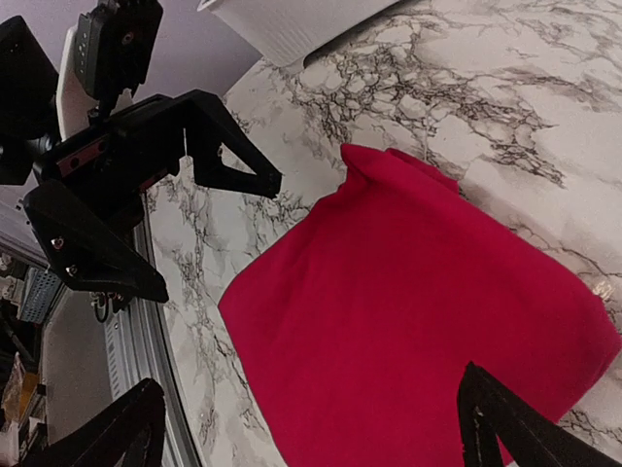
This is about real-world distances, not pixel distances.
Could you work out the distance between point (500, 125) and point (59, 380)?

About 0.863m.

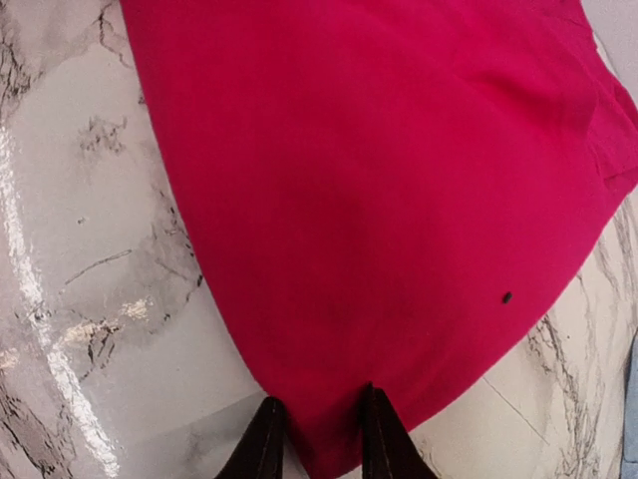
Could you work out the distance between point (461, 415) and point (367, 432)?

About 0.063m.

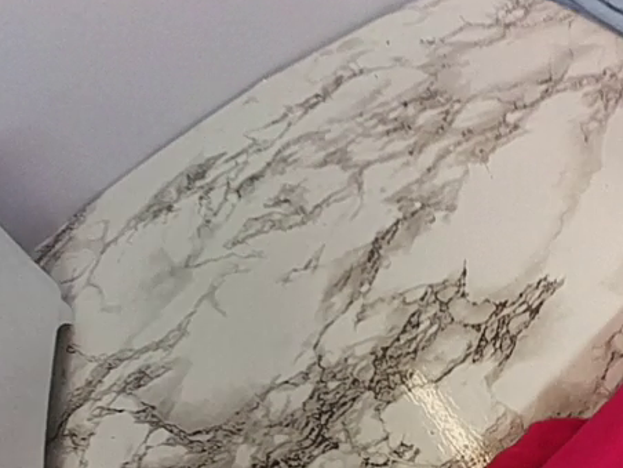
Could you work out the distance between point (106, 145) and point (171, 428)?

About 0.266m.

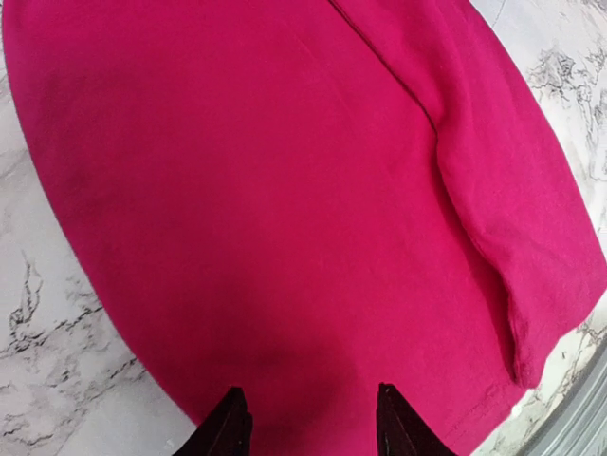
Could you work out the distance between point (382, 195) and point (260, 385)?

About 0.081m.

